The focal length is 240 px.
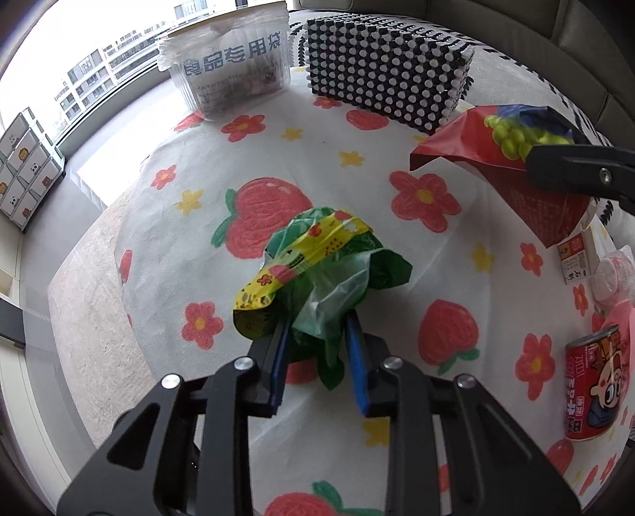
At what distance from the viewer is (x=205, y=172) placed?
0.215 meters

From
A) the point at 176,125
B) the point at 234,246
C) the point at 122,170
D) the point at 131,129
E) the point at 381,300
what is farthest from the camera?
the point at 131,129

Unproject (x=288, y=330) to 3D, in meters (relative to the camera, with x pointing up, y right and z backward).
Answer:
(-0.031, -0.013, -0.102)

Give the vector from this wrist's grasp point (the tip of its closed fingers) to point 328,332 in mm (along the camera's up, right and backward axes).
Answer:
(2, 4, 28)

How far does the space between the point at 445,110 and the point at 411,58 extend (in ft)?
0.212

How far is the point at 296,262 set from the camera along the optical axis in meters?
0.106

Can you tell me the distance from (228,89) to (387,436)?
36.9 centimetres

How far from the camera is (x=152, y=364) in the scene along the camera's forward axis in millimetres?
139

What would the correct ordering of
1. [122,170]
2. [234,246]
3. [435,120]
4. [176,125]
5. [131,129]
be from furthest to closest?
[131,129], [122,170], [176,125], [435,120], [234,246]

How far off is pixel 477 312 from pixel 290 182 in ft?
0.600

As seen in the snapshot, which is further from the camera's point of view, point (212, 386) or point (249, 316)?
point (249, 316)

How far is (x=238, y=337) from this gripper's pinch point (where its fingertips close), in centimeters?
5.8

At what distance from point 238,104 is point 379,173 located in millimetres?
210

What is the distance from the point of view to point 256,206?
192 mm

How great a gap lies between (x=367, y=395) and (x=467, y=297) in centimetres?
12.7

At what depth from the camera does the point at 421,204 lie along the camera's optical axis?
189 millimetres

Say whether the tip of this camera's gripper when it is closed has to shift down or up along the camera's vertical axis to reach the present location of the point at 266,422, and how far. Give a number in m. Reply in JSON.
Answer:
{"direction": "down", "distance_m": 0.067}

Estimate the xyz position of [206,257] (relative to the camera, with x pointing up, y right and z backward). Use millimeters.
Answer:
(0, -86, -174)

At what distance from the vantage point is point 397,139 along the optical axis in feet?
0.742

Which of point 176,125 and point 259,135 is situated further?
point 176,125

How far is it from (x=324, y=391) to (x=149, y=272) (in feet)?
0.549

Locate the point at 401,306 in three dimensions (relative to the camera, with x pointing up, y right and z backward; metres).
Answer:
(-0.032, 0.055, -0.154)

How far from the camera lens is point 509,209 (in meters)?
0.186

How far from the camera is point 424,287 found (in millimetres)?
158

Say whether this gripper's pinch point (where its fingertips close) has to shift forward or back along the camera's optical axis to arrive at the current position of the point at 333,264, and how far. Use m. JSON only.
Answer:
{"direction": "back", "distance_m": 0.021}

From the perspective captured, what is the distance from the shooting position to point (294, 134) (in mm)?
232

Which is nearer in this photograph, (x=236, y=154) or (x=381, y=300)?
(x=381, y=300)
